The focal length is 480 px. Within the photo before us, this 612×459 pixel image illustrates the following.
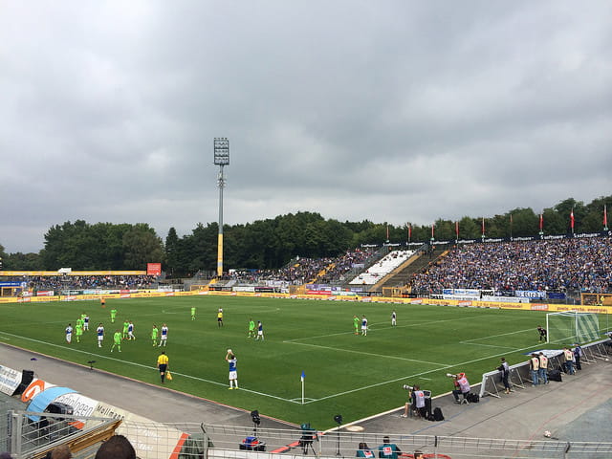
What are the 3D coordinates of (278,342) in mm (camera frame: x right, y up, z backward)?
(-1971, -8196, -35062)

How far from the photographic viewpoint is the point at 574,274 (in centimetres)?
6844

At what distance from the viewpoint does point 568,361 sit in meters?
25.4

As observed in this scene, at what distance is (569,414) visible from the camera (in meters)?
18.4

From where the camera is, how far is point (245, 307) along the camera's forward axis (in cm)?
6500

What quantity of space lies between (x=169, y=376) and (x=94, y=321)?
2919 centimetres

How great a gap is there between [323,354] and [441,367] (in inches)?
293

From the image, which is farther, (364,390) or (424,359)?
(424,359)

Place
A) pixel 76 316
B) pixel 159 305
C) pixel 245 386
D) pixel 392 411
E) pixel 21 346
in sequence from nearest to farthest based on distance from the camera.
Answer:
pixel 392 411 < pixel 245 386 < pixel 21 346 < pixel 76 316 < pixel 159 305

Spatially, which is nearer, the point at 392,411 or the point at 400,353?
the point at 392,411

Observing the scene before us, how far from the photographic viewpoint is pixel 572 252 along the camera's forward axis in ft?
250

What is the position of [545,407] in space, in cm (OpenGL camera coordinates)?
(956, -712, -1934)

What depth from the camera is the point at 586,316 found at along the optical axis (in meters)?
34.4

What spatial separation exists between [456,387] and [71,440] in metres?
16.5

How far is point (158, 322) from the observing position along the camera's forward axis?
4800 centimetres

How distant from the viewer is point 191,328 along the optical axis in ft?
141

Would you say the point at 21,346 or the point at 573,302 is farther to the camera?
the point at 573,302

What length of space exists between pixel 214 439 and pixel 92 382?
34.9 feet

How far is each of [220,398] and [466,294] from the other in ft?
188

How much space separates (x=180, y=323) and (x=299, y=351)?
1906 cm

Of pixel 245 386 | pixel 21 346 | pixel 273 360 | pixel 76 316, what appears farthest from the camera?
pixel 76 316

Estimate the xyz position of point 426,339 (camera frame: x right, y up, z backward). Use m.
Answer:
(9.04, -8.32, -36.50)

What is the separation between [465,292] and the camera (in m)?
71.4
